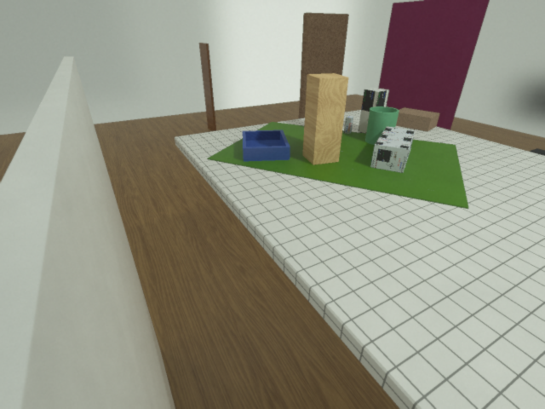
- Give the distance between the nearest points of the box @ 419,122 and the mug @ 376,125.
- 13 centimetres
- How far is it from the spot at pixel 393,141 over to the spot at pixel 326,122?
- 17 centimetres
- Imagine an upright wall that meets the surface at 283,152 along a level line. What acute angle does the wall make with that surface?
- 1°
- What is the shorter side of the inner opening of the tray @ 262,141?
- 10 centimetres
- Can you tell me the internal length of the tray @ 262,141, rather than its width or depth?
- 13 centimetres
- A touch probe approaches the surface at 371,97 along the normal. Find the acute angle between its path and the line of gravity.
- 90°
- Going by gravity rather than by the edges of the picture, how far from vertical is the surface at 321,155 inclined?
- 0°
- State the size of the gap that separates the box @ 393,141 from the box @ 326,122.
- 8 centimetres
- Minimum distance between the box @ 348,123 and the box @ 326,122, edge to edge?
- 19 centimetres
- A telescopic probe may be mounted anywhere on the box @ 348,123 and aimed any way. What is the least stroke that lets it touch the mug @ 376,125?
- 6 centimetres
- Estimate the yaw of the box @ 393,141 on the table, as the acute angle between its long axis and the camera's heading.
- 27°
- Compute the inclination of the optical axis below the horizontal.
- 30°
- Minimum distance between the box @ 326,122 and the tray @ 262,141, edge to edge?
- 4 centimetres
